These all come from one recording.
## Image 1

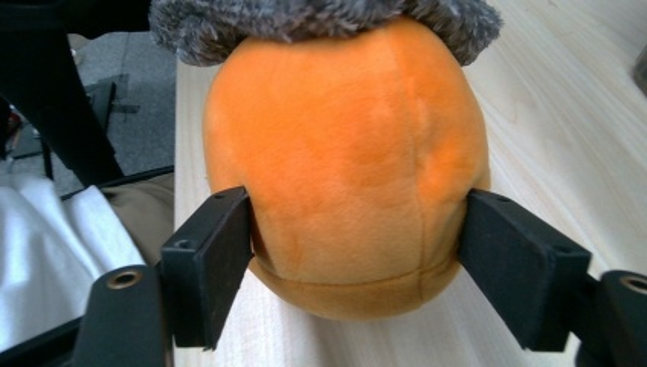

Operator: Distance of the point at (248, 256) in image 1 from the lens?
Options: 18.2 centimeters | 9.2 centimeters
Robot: 9.2 centimeters
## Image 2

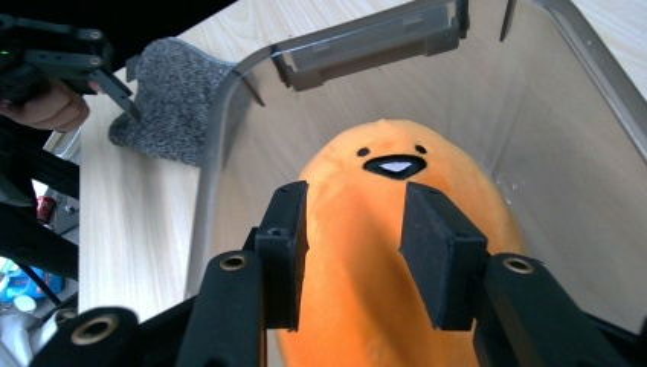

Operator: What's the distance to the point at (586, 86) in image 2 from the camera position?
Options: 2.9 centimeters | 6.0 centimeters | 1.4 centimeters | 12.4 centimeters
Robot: 12.4 centimeters
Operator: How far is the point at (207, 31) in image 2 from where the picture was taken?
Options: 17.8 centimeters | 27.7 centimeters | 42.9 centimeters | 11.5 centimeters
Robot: 42.9 centimeters
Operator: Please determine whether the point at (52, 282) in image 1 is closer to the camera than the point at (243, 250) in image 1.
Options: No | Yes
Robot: No
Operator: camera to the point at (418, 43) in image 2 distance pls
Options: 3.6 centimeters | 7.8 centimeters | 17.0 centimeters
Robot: 17.0 centimeters
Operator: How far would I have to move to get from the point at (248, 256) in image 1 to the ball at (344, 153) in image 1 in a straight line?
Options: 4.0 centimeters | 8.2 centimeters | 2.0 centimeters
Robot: 4.0 centimeters
